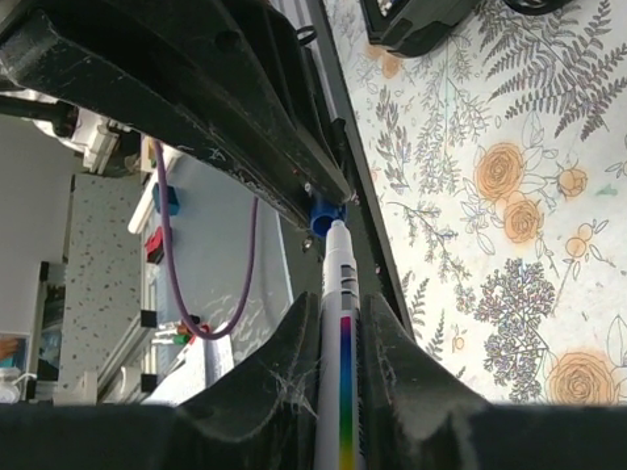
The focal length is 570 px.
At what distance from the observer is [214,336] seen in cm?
56.8

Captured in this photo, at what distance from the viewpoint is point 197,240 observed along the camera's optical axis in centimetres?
82.7

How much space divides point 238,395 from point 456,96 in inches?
14.89

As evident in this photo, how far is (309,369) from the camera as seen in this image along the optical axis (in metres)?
0.10

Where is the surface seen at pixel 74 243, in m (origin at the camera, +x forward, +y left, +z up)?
(2.415, 0.993, -0.036)

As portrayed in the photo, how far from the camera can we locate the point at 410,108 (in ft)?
1.52

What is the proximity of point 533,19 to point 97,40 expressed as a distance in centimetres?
30.3

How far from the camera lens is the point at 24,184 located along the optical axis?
2.40 meters

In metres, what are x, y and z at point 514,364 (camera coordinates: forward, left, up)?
(0.332, -0.120, -0.077)

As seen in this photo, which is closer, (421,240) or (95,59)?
(95,59)

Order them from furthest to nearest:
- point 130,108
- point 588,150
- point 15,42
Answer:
point 588,150
point 130,108
point 15,42

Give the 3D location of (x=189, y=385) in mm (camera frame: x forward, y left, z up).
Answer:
(728, 156, -190)

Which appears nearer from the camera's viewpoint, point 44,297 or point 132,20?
point 132,20

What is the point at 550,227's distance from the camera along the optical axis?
32.9 cm

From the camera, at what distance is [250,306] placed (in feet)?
2.10

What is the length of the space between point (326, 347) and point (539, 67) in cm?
30.5

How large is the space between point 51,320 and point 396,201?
2131 mm

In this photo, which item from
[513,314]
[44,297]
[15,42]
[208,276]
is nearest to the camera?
[15,42]

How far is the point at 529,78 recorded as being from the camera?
14.28 inches

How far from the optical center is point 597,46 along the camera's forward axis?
1.060 feet

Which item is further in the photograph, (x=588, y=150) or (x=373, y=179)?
(x=373, y=179)

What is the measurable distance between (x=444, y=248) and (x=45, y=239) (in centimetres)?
228.8

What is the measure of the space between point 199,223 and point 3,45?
678 millimetres
